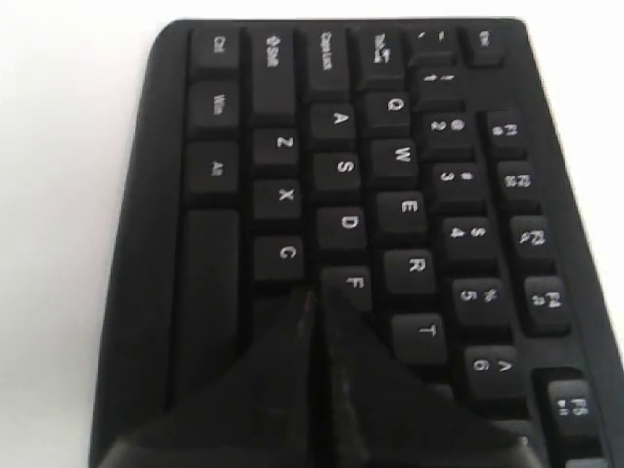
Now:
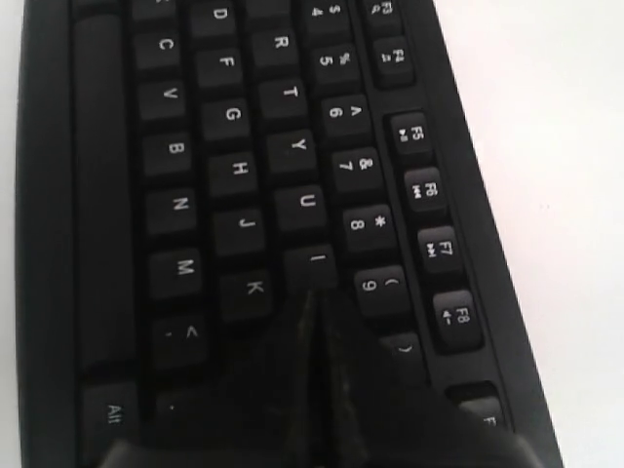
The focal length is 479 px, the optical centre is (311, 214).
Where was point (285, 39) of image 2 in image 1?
[419, 264]
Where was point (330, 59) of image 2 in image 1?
[470, 297]
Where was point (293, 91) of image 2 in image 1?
[428, 332]
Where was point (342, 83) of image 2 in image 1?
[485, 329]
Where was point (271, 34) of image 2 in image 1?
[403, 256]
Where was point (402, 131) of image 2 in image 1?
[557, 404]
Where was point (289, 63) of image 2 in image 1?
[423, 296]
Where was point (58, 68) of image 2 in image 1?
[160, 267]
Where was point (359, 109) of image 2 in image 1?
[505, 367]
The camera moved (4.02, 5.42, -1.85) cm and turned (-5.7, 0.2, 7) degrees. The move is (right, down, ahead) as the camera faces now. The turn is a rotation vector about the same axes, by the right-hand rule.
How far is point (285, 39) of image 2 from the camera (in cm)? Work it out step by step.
Same point in image 1: (419, 264)
Lens distortion: small
Corrected for the turn = (419, 264) rotated by (5.7, -0.2, -7) degrees = (419, 203)
Shift in y = 203 - 39 = 164 px
Pixels from centre = 203 - 214 = -11 px
Depth = (focal length * move down - pixels from centre * move ahead) / shift = (479 * 5.42 - (-11) * (-1.85)) / 164 = (2596.18 - 20.35) / 164 = 2575.83 / 164 = 15.7 cm
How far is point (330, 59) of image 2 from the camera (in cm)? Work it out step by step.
Same point in image 1: (470, 297)
Lens distortion: small
Corrected for the turn = (470, 297) rotated by (5.7, -0.2, -7) degrees = (472, 229)
Shift in y = 229 - 59 = 170 px
Pixels from centre = 229 - 214 = 15 px
Depth = (focal length * move down - pixels from centre * move ahead) / shift = (479 * 5.42 - 15 * (-1.85)) / 170 = (2596.18 - (-27.75)) / 170 = 2623.93 / 170 = 15.4 cm
